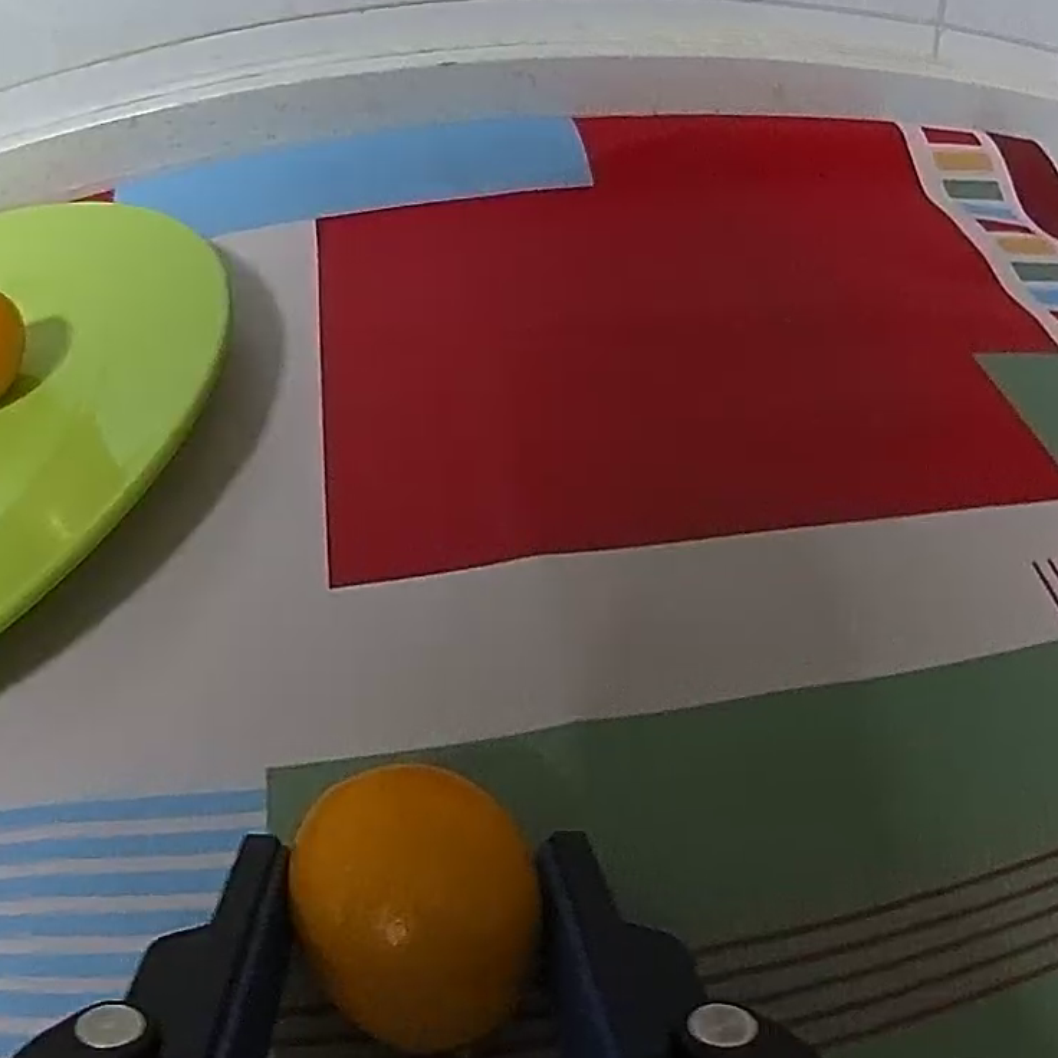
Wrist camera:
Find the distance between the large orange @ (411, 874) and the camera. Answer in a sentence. The distance from the camera to the large orange @ (411, 874) is 100mm.
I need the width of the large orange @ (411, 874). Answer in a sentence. To grasp the large orange @ (411, 874), the gripper must open about 30mm.
